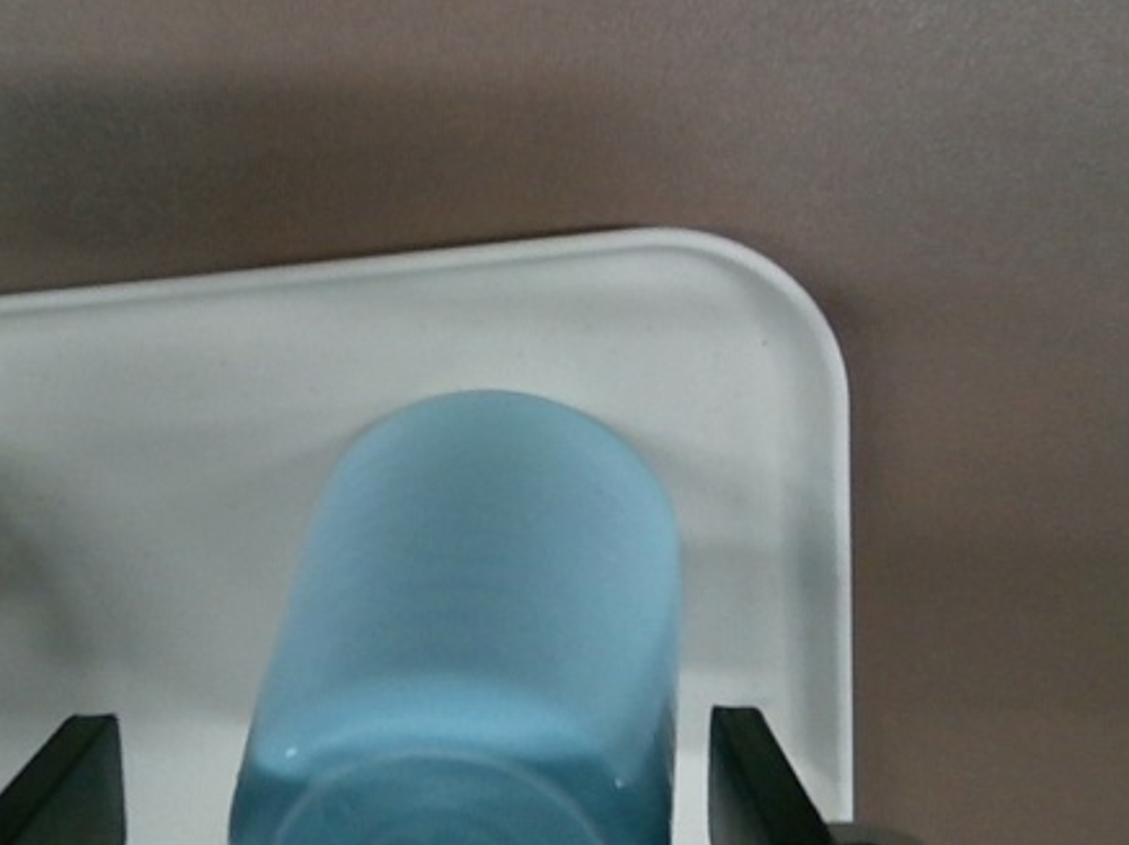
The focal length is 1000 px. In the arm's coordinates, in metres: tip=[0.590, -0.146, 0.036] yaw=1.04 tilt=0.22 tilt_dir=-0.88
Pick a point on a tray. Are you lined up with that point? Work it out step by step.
Tray: at (71, 476)
Going straight down, the gripper lands at: (420, 731)
Offset right in the image ~ -0.077 m
Offset up in the image ~ 0.026 m
Image right, in the arm's axes = (cos(yaw), sin(yaw)) = (cos(1.04), sin(1.04)) = (0.506, 0.862)
Image up, in the arm's axes = (-sin(yaw), cos(yaw)) = (-0.862, 0.506)
Move = offset right * image right + offset up * image up = -0.077 * (0.506, 0.862) + 0.026 * (-0.862, 0.506) = (-0.061, -0.053) m
New position = tip + move = (0.590, -0.146) + (-0.061, -0.053) = (0.529, -0.199) m
Distance to move = sqrt((-0.061)**2 + (-0.053)**2) = 0.081 m
Lined up (within 0.02 m)? 0.081 >= 0.02, so no
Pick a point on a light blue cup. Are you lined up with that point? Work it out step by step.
Light blue cup: at (455, 786)
Going straight down, the gripper lands at: (420, 731)
Offset right in the image ~ 0.010 m
Offset up in the image ~ 0.024 m, ignoring height (the point only appears below the landing spot because of the viewpoint)
Image right, in the arm's axes = (cos(yaw), sin(yaw)) = (cos(1.04), sin(1.04)) = (0.506, 0.862)
Image up, in the arm's axes = (-sin(yaw), cos(yaw)) = (-0.862, 0.506)
Move = offset right * image right + offset up * image up = 0.010 * (0.506, 0.862) + 0.024 * (-0.862, 0.506) = (-0.016, 0.021) m
New position = tip + move = (0.590, -0.146) + (-0.016, 0.021) = (0.574, -0.125) m
Distance to move = sqrt((-0.016)**2 + 0.021**2) = 0.026 m
Lined up (within 0.02 m)? 0.026 >= 0.02, so no
